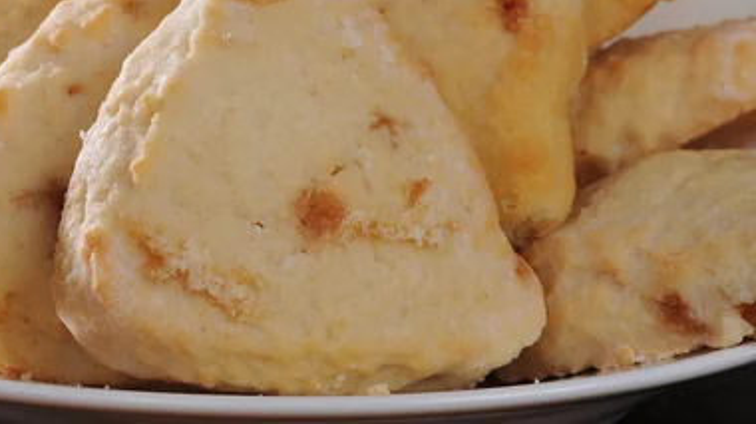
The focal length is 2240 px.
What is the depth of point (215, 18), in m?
0.357
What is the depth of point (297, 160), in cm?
35.0
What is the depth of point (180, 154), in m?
0.348
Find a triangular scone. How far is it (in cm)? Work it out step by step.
Location: (285, 198)
Endpoints: (154, 34), (436, 385)
Size in pixels = √((436 − 154)² + (385 − 34)²) = 450 px
Actual size ≈ 7.0 cm
Depth = focal length × actual size ÷ size in pixels = 2240 × 7.0 ÷ 450 = 34.8 cm
